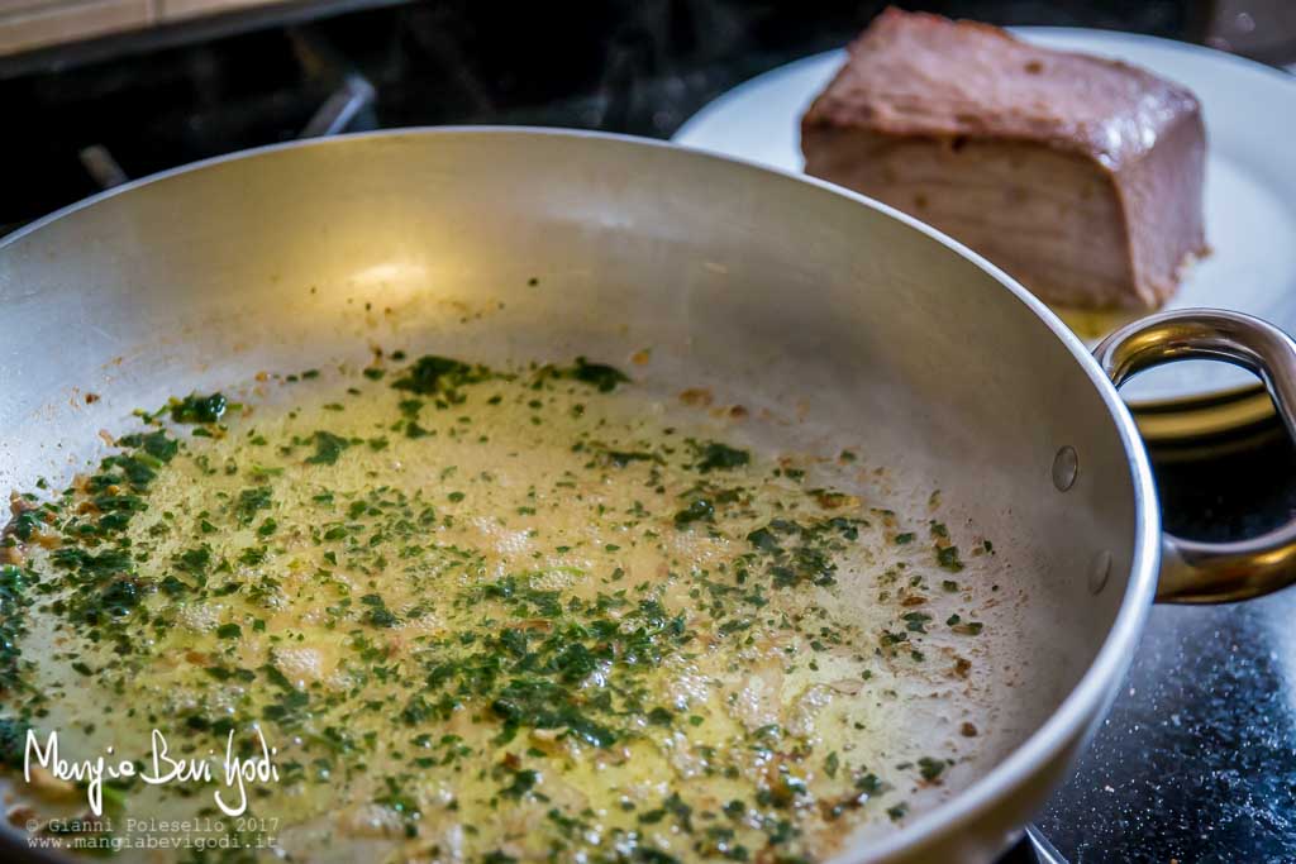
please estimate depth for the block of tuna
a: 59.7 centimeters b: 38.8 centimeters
a
